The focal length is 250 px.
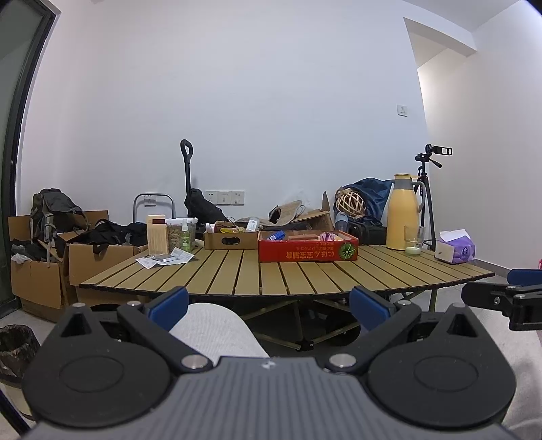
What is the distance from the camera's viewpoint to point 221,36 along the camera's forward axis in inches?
56.53

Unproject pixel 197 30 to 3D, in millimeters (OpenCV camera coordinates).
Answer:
(-540, -1458, 1415)

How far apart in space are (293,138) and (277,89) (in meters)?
0.367

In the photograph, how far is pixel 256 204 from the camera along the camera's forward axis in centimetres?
158.5

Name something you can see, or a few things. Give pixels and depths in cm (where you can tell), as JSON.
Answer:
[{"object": "brown cardboard tray", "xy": [230, 239], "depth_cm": 97.9}, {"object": "yellow thermos", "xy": [402, 221], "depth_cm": 90.5}, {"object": "glass", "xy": [413, 241]}, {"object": "red cardboard box", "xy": [308, 249], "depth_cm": 78.2}, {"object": "purple tissue pack", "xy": [455, 250], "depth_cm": 65.2}, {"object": "tripod", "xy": [429, 189]}]

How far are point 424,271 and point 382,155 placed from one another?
1.189m

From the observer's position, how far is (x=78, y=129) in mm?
1416

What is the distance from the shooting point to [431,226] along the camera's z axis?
123.9 cm

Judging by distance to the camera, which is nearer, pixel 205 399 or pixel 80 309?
pixel 205 399

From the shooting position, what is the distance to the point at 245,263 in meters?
0.777

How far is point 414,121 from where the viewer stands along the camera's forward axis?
1577 millimetres

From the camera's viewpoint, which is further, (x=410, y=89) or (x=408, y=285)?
(x=410, y=89)

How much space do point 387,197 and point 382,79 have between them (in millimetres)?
948

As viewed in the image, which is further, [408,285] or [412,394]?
[408,285]

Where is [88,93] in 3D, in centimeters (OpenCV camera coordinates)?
(-141.2, -102.9, 139.1)

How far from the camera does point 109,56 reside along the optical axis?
4.486 ft

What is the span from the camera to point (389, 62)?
152.0 centimetres

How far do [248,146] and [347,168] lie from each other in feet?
2.154
